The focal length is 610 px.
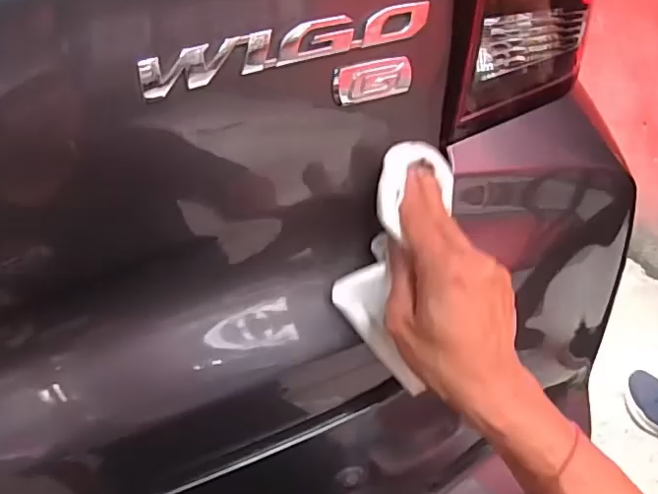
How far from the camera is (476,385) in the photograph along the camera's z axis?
34.6cm

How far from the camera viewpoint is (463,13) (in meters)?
0.381

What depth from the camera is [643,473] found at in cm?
105.3

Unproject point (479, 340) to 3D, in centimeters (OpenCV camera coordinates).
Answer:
(9.0, 5.5, 35.1)

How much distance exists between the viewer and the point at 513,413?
1.113ft

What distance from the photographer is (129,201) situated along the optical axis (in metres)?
0.639

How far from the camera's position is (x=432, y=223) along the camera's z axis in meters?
0.384

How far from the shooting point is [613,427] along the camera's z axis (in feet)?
3.962

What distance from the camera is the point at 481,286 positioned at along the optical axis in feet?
1.171

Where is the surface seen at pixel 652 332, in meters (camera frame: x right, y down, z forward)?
(0.849, 0.203, 1.413)

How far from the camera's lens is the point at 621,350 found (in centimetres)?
131.0
